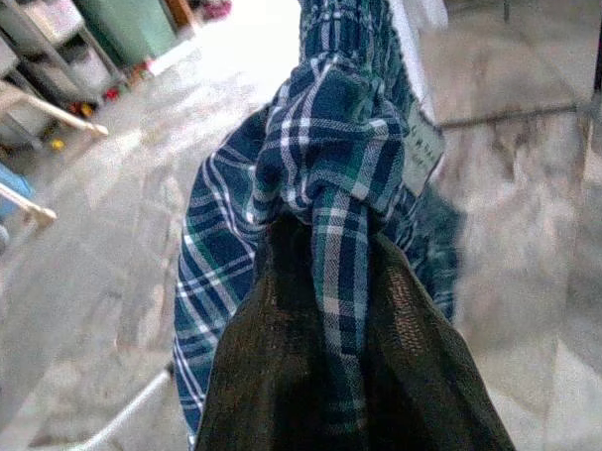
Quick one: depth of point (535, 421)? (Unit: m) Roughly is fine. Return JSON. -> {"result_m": 0.70}
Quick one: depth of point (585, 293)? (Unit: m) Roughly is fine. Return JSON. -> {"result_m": 0.81}
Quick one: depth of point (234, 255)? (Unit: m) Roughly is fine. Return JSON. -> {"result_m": 0.12}
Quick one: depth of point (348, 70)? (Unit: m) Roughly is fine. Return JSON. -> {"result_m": 0.09}
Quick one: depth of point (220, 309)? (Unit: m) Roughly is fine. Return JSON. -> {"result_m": 0.12}
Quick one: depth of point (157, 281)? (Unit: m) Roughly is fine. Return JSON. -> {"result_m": 1.16}
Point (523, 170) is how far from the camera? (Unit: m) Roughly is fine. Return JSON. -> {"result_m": 1.03}
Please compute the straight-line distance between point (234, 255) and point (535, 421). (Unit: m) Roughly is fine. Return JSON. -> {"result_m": 0.80}
